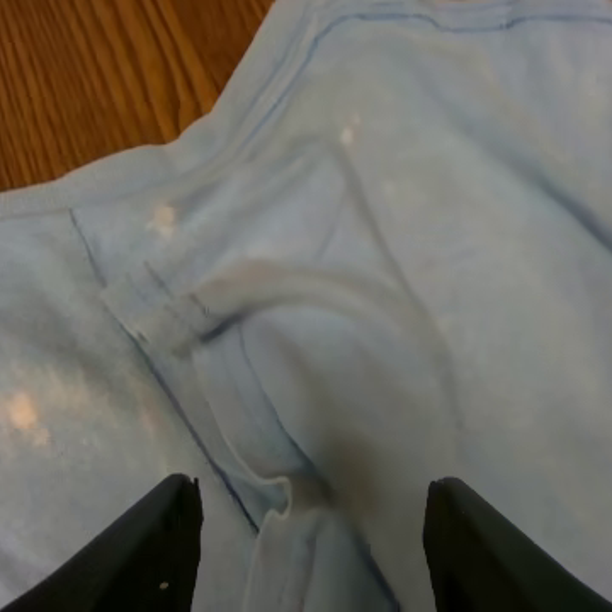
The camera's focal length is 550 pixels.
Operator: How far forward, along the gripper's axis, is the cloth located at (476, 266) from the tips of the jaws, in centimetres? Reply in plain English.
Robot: The approach depth from the fingertips to the cloth located at (476, 266) is about 9.0 centimetres.
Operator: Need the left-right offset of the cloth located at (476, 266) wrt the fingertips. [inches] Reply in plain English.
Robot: Relative to the jaws, the side-to-side position of the cloth located at (476, 266) is 2.0 inches right.
